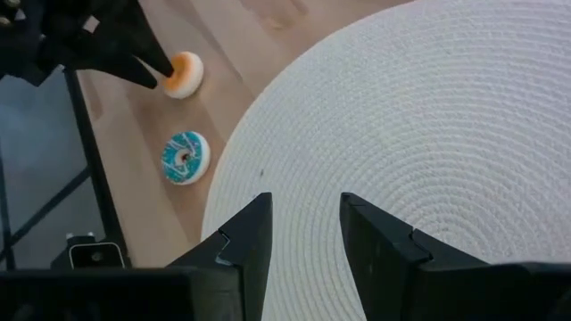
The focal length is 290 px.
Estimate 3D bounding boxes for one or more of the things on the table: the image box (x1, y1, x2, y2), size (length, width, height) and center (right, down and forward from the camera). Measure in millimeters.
- blue toy donut: [161, 131, 211, 185], [46, 44, 17], [-87, -1, 264] mm

